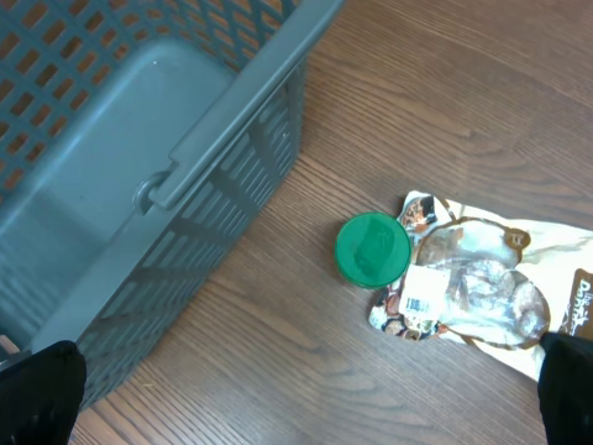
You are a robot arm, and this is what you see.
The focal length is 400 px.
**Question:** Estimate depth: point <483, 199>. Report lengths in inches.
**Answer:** 16.7 in

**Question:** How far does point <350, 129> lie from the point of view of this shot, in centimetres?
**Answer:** 45.4 cm

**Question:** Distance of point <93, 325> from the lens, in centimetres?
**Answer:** 18.6 cm

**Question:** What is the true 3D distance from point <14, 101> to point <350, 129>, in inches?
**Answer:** 13.1 in

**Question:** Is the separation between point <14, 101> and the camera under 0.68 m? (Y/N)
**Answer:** Y

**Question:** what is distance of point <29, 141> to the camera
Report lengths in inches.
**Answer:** 15.9 in

